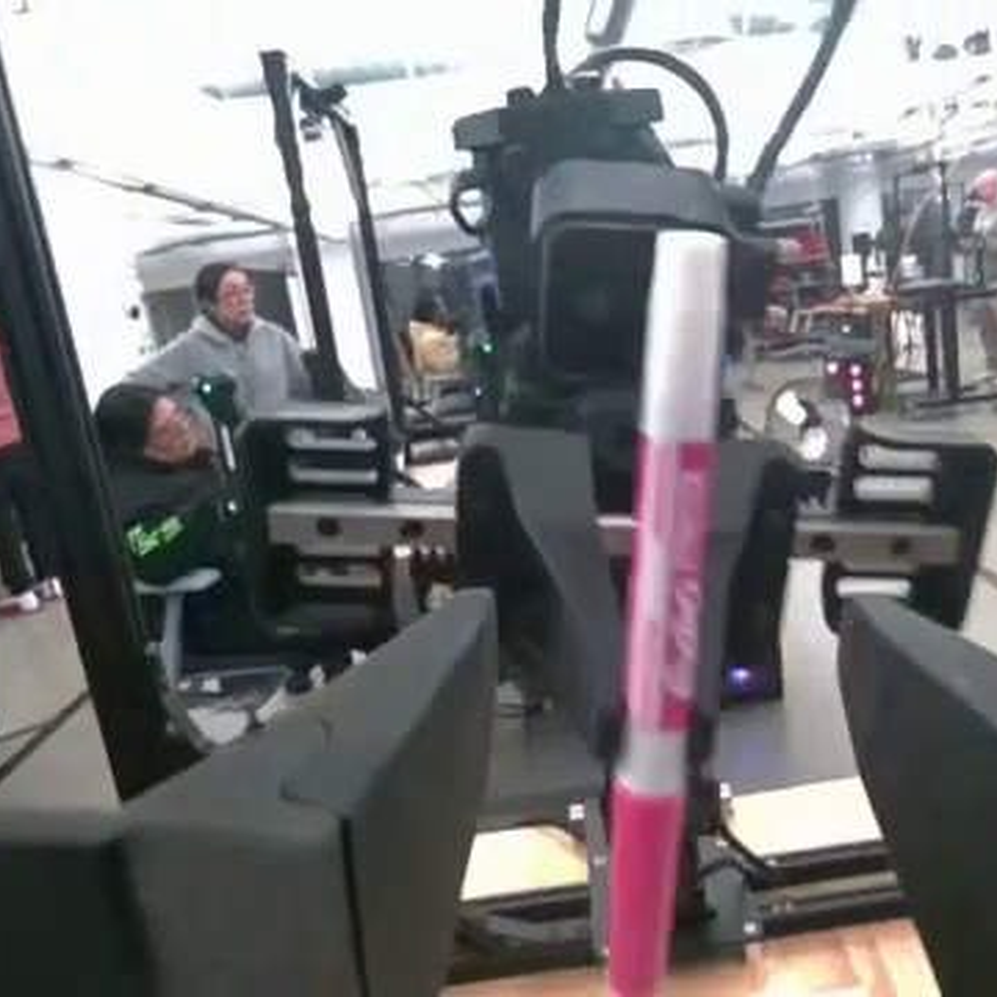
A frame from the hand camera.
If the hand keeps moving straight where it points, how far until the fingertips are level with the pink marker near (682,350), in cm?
4.2
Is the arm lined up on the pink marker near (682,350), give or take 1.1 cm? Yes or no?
No.
